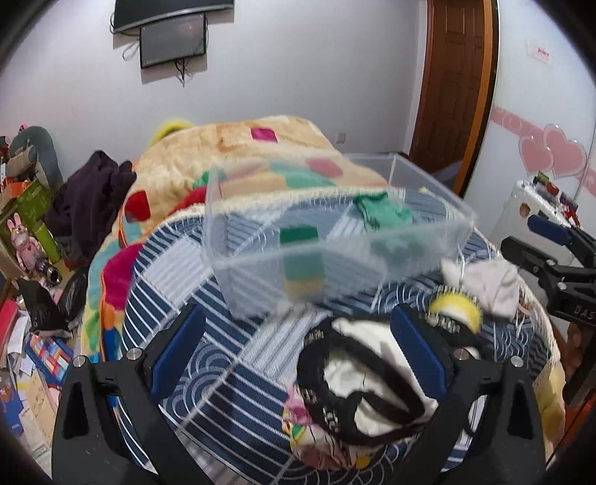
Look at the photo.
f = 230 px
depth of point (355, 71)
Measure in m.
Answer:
1.397
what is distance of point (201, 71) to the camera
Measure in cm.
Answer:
101.0
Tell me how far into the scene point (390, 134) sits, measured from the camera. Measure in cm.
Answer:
194.5
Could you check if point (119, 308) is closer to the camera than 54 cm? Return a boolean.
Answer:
True
